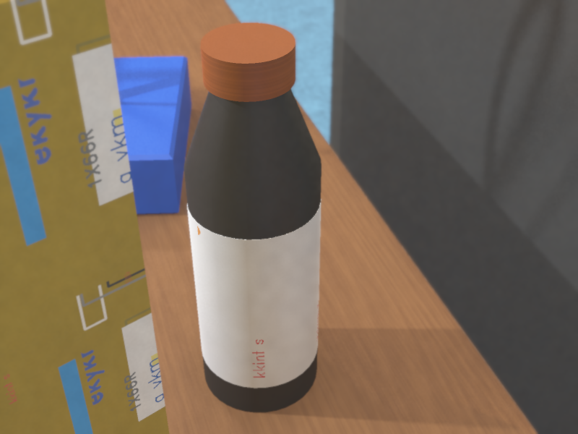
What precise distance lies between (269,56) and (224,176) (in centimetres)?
4.2

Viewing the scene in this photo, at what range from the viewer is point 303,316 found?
0.999 ft

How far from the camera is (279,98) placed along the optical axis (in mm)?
258

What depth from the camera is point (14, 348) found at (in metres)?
0.169

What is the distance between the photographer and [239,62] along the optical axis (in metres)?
0.244

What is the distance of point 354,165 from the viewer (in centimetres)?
84.8

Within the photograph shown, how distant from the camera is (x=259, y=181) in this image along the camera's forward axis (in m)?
0.262

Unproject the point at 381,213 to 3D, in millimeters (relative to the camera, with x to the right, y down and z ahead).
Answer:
(91, -3, 804)

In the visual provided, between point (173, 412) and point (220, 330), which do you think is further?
point (173, 412)

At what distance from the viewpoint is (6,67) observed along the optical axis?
0.139m

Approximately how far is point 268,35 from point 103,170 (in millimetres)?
113

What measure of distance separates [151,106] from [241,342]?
0.627ft

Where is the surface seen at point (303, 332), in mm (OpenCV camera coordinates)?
(6, 44, 310)

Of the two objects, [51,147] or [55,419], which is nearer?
[51,147]

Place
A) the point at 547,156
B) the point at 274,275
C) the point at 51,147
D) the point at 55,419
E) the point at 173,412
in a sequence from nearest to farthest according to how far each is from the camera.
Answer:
the point at 51,147, the point at 55,419, the point at 274,275, the point at 173,412, the point at 547,156

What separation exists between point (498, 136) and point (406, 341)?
25.2cm

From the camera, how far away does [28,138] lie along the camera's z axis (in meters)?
0.148
